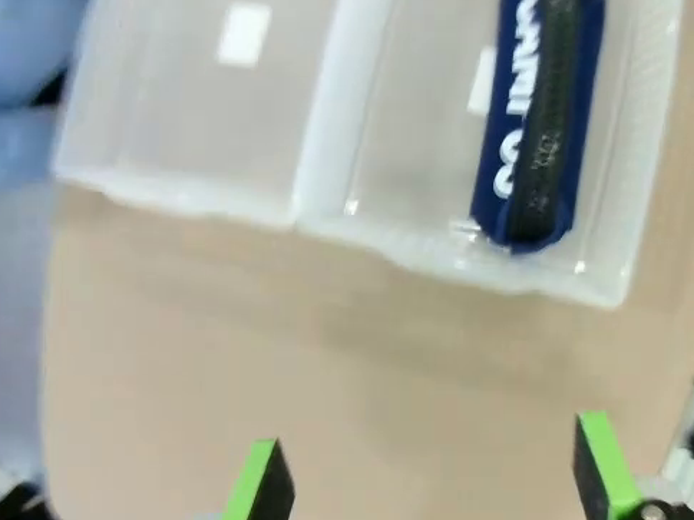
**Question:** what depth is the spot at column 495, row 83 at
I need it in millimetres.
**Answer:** 354

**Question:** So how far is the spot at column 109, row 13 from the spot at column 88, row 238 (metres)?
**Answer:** 0.204

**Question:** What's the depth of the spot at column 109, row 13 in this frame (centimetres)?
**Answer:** 36.3

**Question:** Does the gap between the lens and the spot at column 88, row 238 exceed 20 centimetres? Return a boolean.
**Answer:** true

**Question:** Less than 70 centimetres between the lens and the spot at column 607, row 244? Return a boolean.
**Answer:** true

